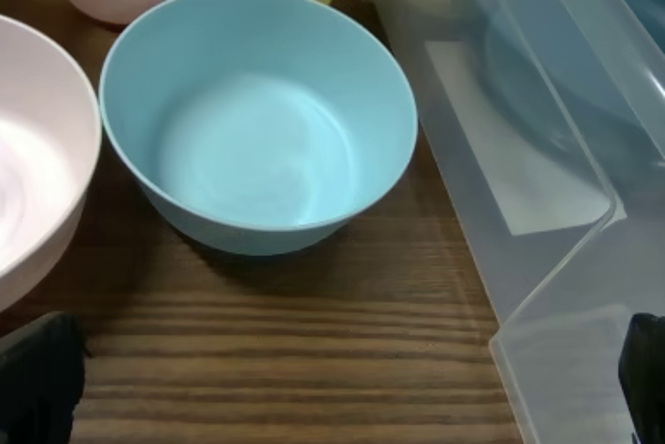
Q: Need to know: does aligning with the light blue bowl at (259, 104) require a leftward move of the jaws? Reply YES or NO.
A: YES.
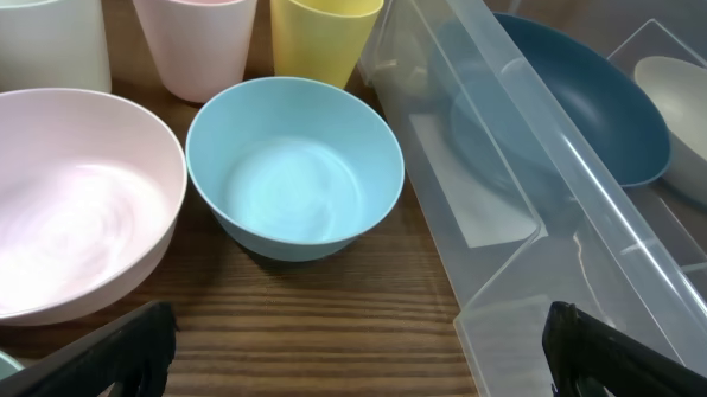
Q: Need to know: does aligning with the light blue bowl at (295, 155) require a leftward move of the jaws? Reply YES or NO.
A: YES.
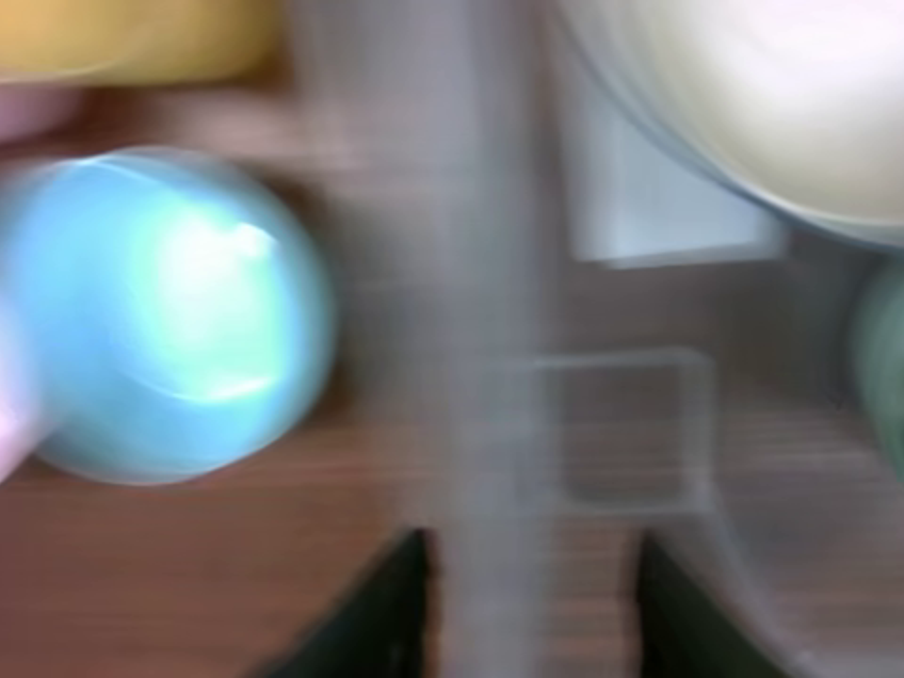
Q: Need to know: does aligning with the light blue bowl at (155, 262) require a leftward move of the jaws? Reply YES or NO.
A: YES.
